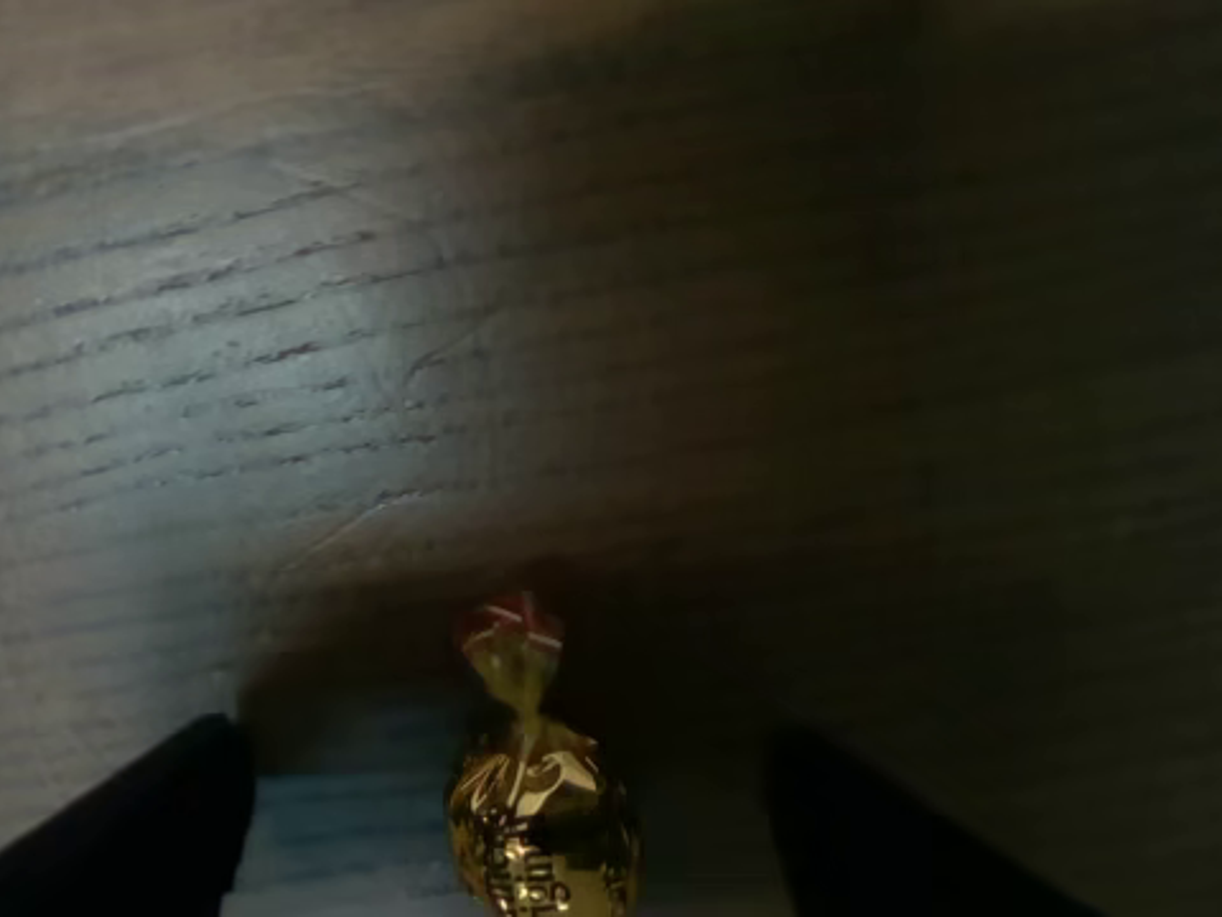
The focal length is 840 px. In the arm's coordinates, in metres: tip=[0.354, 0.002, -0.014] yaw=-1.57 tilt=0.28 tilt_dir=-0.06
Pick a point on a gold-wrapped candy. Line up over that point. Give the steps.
Gold-wrapped candy: pixel (538, 816)
Going straight down, the gripper lands at: (522, 722)
Error right in the image ≈ 0.001 m
Error up in the image ≈ -0.003 m
Image right, in the arm's axes = (cos(yaw), sin(yaw)) = (cos(-1.57), sin(-1.57)) = (0.001, -1.000)
Image up, in the arm's axes = (-sin(yaw), cos(yaw)) = (1.000, 0.001)
Move = error right · image right + error up · image up = 0.001 · (0.001, -1.000) + (-0.003) · (1.000, 0.001) = (-0.003, -0.001) m
Goal = tip + move = (0.354, 0.002) + (-0.003, -0.001) = (0.351, 0.001) m
Length of the move = √((-0.003)² + (-0.001)²) = 0.003 m
Already lined up (within 0.02 m)? 0.003 < 0.02, so yes
